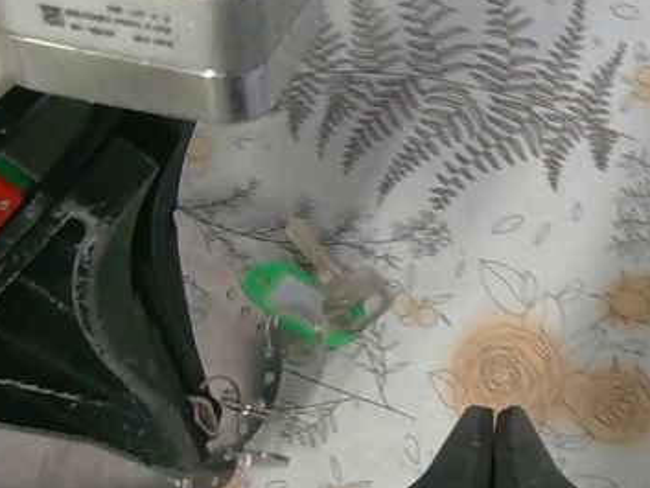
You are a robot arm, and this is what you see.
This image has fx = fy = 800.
Question: I want to know how far point (x=468, y=89) is from point (x=116, y=374). (in mm) Answer in JSON.
Answer: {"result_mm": 172}

Question: Estimate how far from the lens point (x=483, y=10) is. (in mm) Answer in JSON.
Answer: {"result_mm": 312}

Question: Order point (x=116, y=374) and point (x=372, y=330) by distance to the camera: which is closest? Answer in JSON.
Answer: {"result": "point (x=116, y=374)"}

Question: Compute the depth of point (x=183, y=461) in camera coordinates. (in mm) Answer in JSON.
Answer: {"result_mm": 244}

Question: Is point (x=468, y=89) at less than 180 mm from the camera? Answer in JSON.
Answer: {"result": false}

Question: Give me the direct distance from point (x=183, y=461) to point (x=617, y=404). (in mm) Answer in JSON.
Answer: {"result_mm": 148}

Question: What's the straight distance from point (x=372, y=330) over to point (x=483, y=10)? (in mm) Answer in JSON.
Answer: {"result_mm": 131}

